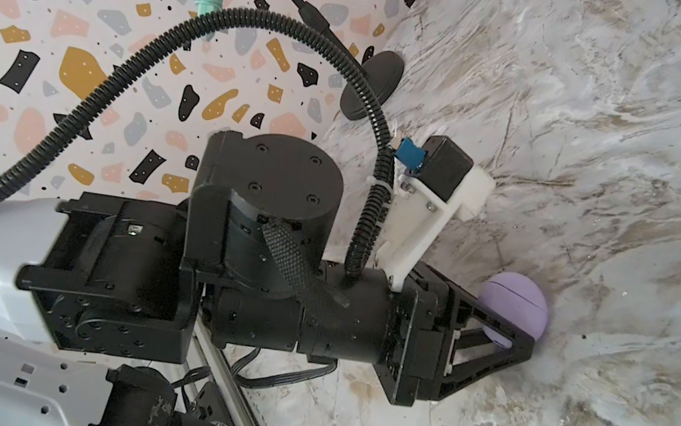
Which one's further back, point <185, 294> or point <360, 58>?
Point <360, 58>
Camera distance of point <379, 5>? Roughly is fine.
31 inches
which of point <397, 4> and point <86, 375> does the camera see from farther away
Point <397, 4>
From the camera, how far is point <555, 327>? Roughly is fine.
12 inches
16 inches — is point <342, 281> closer than that to the camera?
Yes
In three-dimensional space, how far apart are point <342, 281> and point <397, 4>? Roughly is fine.
27 inches
